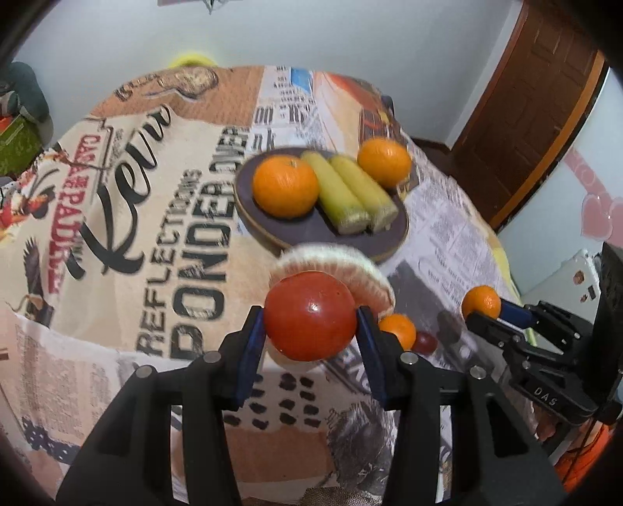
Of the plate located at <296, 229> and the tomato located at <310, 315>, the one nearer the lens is the tomato.
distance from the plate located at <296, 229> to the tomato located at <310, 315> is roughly 13.0 cm
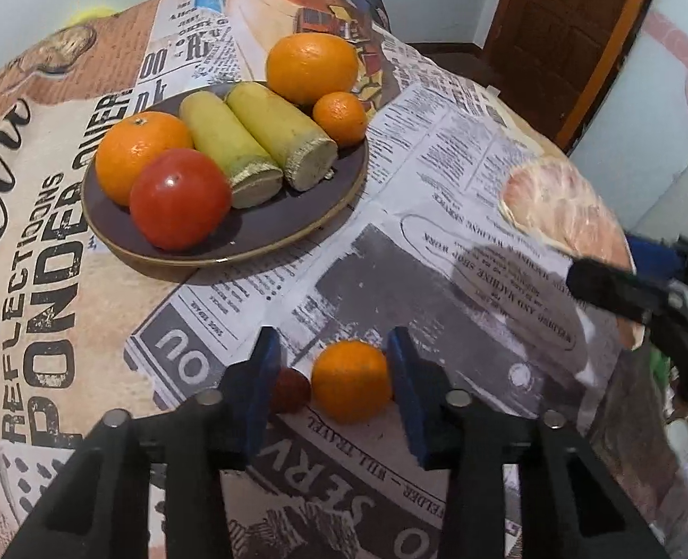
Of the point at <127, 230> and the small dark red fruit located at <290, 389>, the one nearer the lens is the small dark red fruit located at <290, 389>.
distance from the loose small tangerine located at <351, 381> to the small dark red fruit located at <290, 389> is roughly 2.5 cm
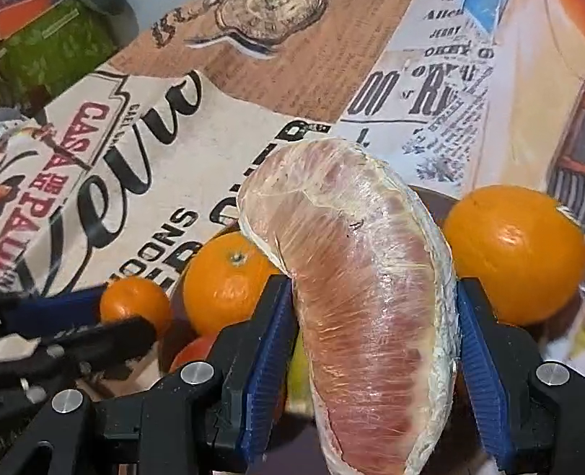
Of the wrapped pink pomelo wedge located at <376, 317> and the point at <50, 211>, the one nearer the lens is the wrapped pink pomelo wedge located at <376, 317>.
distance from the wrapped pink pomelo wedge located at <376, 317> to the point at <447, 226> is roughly 9.4 cm
